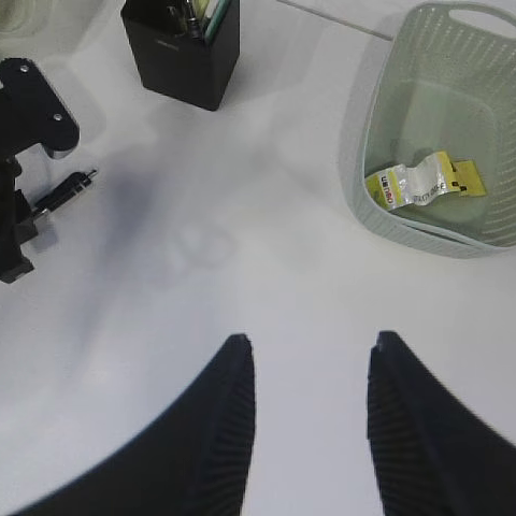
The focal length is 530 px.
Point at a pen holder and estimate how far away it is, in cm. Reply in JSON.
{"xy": [180, 67], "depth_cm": 44.8}
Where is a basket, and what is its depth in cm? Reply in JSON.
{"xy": [464, 90], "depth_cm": 53.9}
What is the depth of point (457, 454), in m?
0.072
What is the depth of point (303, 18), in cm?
54.8
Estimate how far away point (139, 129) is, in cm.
49.4
